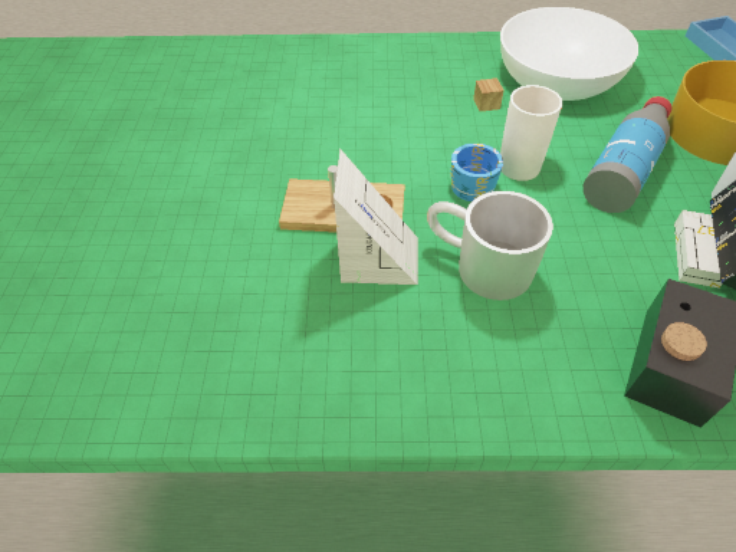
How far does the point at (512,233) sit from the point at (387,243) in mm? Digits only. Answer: 130
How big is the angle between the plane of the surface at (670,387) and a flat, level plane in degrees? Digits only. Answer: 90
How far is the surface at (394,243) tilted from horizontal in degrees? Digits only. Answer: 57
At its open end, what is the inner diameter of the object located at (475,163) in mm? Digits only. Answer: 45
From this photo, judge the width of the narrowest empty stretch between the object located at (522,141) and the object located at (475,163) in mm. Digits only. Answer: 14
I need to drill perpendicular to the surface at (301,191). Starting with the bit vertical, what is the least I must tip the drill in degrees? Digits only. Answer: 0
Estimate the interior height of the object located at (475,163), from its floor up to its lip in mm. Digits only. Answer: 36
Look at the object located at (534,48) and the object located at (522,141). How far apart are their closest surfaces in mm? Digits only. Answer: 73
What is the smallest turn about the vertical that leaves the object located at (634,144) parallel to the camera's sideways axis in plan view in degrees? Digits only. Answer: 56
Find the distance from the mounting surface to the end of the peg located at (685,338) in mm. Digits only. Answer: 7
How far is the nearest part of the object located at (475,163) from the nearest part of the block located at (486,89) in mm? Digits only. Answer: 112
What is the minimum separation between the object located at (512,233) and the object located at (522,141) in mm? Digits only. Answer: 96
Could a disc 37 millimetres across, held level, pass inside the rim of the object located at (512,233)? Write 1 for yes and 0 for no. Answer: 1
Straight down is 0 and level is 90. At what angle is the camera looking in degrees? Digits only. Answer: 38
